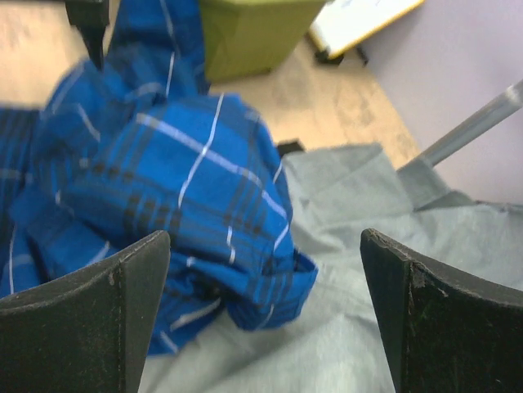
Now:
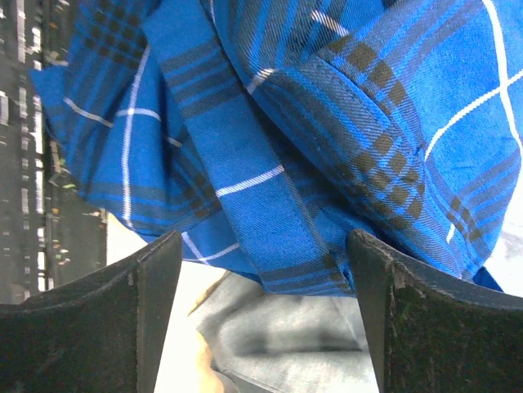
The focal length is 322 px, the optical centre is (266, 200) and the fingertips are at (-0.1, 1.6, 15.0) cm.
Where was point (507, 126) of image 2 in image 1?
[224, 167]
